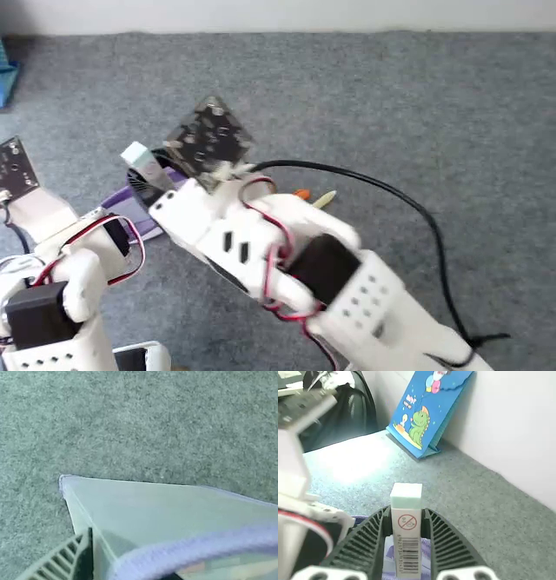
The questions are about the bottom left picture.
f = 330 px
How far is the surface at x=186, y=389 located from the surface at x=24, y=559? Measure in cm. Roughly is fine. 22 cm
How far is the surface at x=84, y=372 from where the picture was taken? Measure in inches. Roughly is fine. 12 in
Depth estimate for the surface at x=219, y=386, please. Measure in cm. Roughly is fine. 35 cm
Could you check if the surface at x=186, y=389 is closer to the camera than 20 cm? no
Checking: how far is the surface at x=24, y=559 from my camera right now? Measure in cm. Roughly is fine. 26 cm
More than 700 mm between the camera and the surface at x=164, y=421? no
